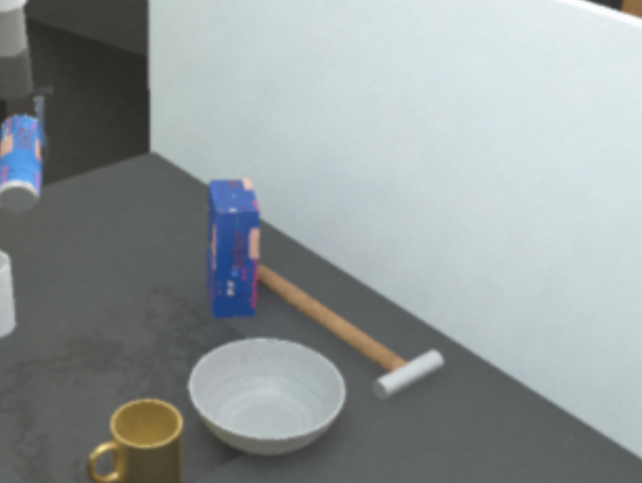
measured depth of the spot at (139,471)	1.19m.
depth gap the spot at (260,356) vs the spot at (17,80)	0.21m.
distance from camera to the mug located at (143,463)	1.19m.
the spot at (490,34) distance to camera	1.32m.
depth to the spot at (157,433)	1.27m.
estimated depth of the spot at (509,452)	1.34m.
range to the spot at (500,435)	1.37m.
